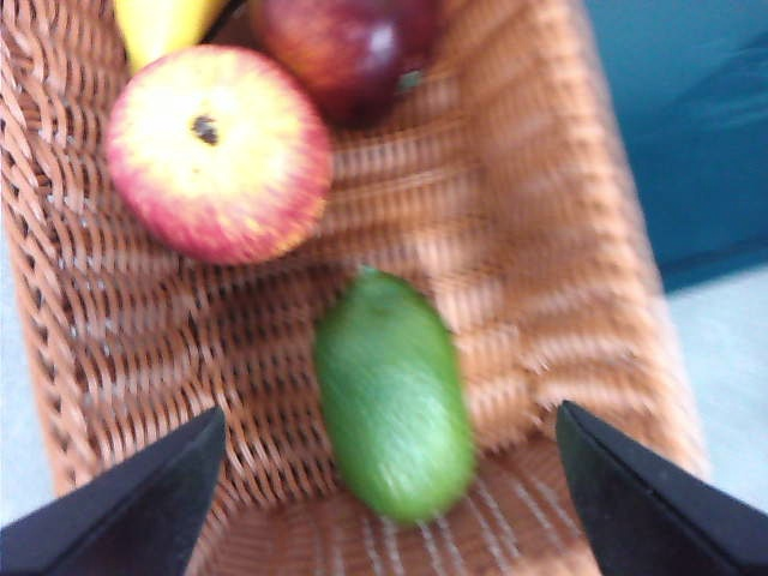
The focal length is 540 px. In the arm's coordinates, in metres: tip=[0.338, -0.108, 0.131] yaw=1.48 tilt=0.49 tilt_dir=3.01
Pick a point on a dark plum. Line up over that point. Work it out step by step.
Dark plum: at (348, 47)
Where the gripper would land: (393, 404)
Error right in the image ≈ -0.015 m
Error up in the image ≈ 0.115 m
Image right, in the arm's axes = (cos(yaw), sin(yaw)) = (cos(1.48), sin(1.48)) = (0.091, 0.996)
Image up, in the arm's axes = (-sin(yaw), cos(yaw)) = (-0.996, 0.091)
Move = error right × image right + error up × image up = -0.015 × (0.091, 0.996) + 0.115 × (-0.996, 0.091) = (-0.116, -0.004) m
New position = tip + move = (0.338, -0.108) + (-0.116, -0.004) = (0.222, -0.112) m
Length of the move = √((-0.116)² + (-0.004)²) = 0.116 m
Lined up before moving (within 0.02 m)? 0.116 ≥ 0.02, so no
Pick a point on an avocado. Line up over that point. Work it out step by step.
Avocado: at (394, 414)
Where the gripper would land: (393, 404)
Error right in the image ≈ 0.000 m
Error up in the image ≈ -0.003 m
Image right, in the arm's axes = (cos(yaw), sin(yaw)) = (cos(1.48), sin(1.48)) = (0.091, 0.996)
Image up, in the arm's axes = (-sin(yaw), cos(yaw)) = (-0.996, 0.091)
Move = error right × image right + error up × image up = 0.000 × (0.091, 0.996) + (-0.003) × (-0.996, 0.091) = (0.003, 0.000) m
New position = tip + move = (0.338, -0.108) + (0.003, 0.000) = (0.341, -0.108) m
Length of the move = √(0.003² + 0.000²) = 0.003 m
Lined up before moving (within 0.02 m)? 0.003 < 0.02, so yes
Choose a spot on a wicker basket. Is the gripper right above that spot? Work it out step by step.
Wicker basket: at (564, 299)
Where the gripper would land: (393, 404)
Error right in the image ≈ 0.064 m
Error up in the image ≈ 0.036 m
Image right, in the arm's axes = (cos(yaw), sin(yaw)) = (cos(1.48), sin(1.48)) = (0.091, 0.996)
Image up, in the arm's axes = (-sin(yaw), cos(yaw)) = (-0.996, 0.091)
Move = error right × image right + error up × image up = 0.064 × (0.091, 0.996) + 0.036 × (-0.996, 0.091) = (-0.030, 0.067) m
New position = tip + move = (0.338, -0.108) + (-0.030, 0.067) = (0.308, -0.041) m
Length of the move = √((-0.030)² + 0.067²) = 0.073 m
Lined up (within 0.02 m)? 0.073 ≥ 0.02, so no
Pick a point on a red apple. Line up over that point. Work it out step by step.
Red apple: at (217, 154)
Where the gripper would land: (393, 404)
Error right in the image ≈ -0.051 m
Error up in the image ≈ 0.074 m
Image right, in the arm's axes = (cos(yaw), sin(yaw)) = (cos(1.48), sin(1.48)) = (0.091, 0.996)
Image up, in the arm's axes = (-sin(yaw), cos(yaw)) = (-0.996, 0.091)
Move = error right × image right + error up × image up = -0.051 × (0.091, 0.996) + 0.074 × (-0.996, 0.091) = (-0.078, -0.044) m
New position = tip + move = (0.338, -0.108) + (-0.078, -0.044) = (0.260, -0.152) m
Length of the move = √((-0.078)² + (-0.044)²) = 0.090 m
Lined up before moving (within 0.02 m)? 0.090 ≥ 0.02, so no
